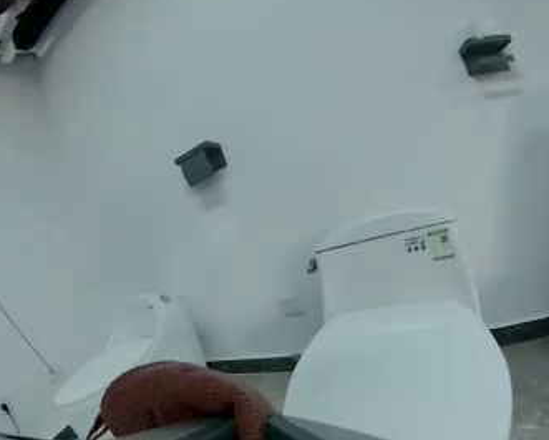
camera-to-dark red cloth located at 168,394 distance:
3.3 inches
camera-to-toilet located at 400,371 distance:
12.4 inches
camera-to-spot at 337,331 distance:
19.2 inches
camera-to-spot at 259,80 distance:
38.9 inches
